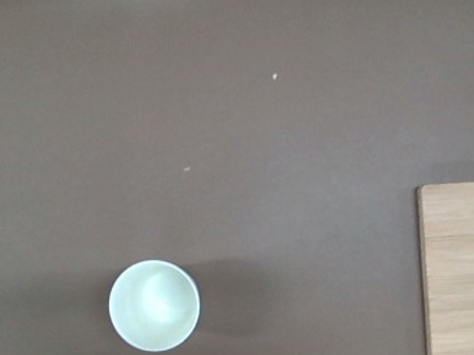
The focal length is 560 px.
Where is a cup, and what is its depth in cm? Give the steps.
Location: (154, 301)
Edge pixels: (154, 260), (154, 351)
Apparent size = 351 - 260 = 91 px
Real size ≈ 8.0 cm
Distance from the camera = focal length * real size / apparent size = 560 * 8.0 / 91 = 49.2 cm
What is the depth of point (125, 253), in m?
0.548
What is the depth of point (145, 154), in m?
0.549
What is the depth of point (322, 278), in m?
0.553
